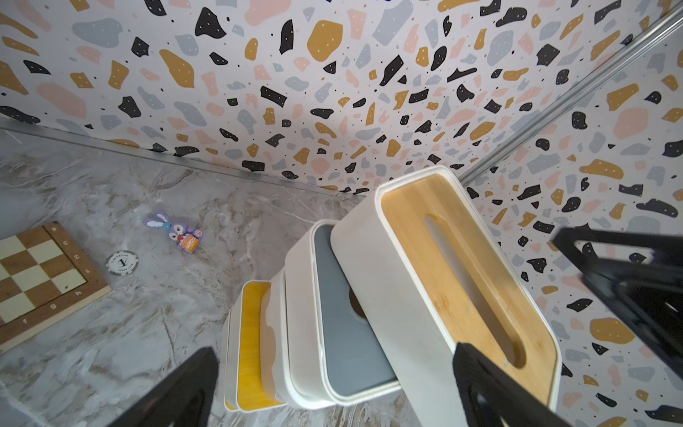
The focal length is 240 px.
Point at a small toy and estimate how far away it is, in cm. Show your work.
Pixel: (183, 235)
Edge pixels: (147, 218), (198, 243)
Span in the image = sqrt((198 - 147)**2 + (243 - 218)**2) = 57 px
True span ~ 10.5 cm
Depth = focal length * true span / span in the image = 240 * 10.5 / 57 = 44.2 cm
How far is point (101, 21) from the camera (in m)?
0.318
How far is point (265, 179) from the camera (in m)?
0.629
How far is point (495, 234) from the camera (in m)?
0.735
